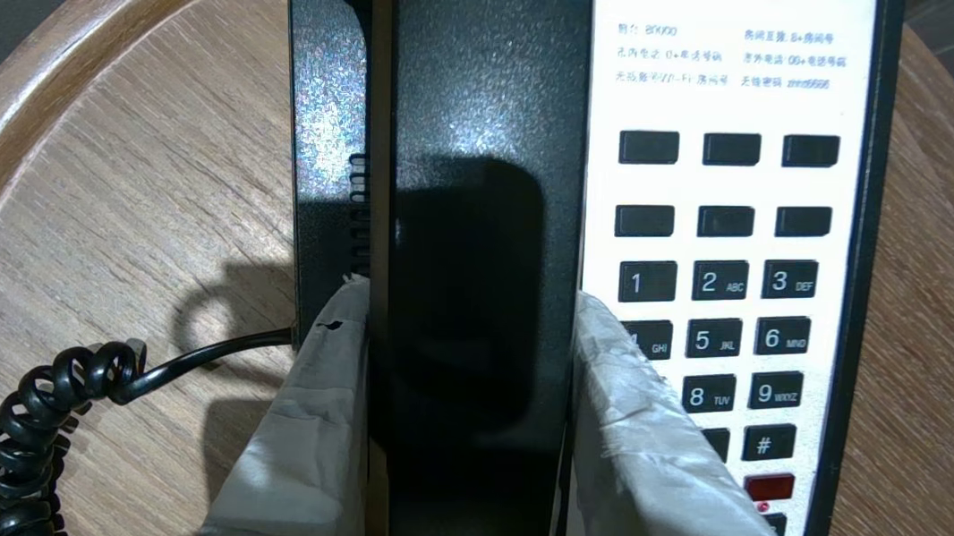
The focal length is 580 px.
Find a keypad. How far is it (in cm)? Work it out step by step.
Location: (713, 334)
Opposite edges: (687, 338), (740, 338)
Size in the image = 740 - 687 = 53 px
Actual size ≈ 1.5 cm
Depth = focal length × actual size / size in the image = 580 × 1.5 / 53 = 16.4 cm
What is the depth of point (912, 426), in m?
0.226
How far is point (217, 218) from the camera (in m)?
0.174
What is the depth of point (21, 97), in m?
0.161
